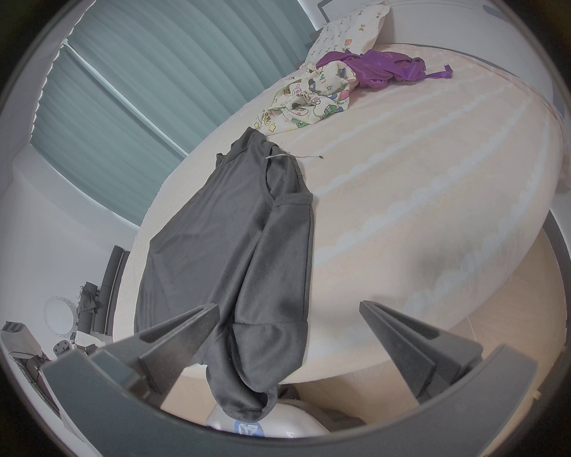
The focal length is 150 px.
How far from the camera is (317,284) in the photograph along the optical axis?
135mm

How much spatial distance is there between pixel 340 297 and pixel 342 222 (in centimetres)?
7.3

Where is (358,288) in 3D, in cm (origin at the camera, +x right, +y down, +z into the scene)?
(6.1, 5.0, 11.6)

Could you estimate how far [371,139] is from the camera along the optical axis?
0.600ft

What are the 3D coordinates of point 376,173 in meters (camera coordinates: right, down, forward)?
(0.105, -0.063, 0.156)

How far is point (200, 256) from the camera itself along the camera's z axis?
9.84 inches

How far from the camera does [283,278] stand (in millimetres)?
150

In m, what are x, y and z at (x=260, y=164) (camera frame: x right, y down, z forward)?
(-0.047, -0.123, 0.282)

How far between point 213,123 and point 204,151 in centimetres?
85.0

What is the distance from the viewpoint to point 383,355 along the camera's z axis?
83 millimetres

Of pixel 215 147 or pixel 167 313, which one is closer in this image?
pixel 167 313

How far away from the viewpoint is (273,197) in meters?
0.214

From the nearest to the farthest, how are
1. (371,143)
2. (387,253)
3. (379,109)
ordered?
(387,253) < (371,143) < (379,109)

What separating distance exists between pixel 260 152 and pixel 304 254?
254 millimetres

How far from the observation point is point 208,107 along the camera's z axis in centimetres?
114.1

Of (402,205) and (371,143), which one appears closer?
(402,205)

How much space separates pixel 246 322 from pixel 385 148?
0.872ft

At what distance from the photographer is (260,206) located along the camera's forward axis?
0.711 feet

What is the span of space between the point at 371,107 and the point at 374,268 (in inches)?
11.58

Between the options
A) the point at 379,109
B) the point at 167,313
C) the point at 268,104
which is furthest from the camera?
the point at 268,104

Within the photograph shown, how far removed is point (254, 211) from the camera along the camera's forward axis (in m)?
0.217

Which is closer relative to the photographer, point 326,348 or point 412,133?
point 326,348

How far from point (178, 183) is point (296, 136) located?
28.73 inches
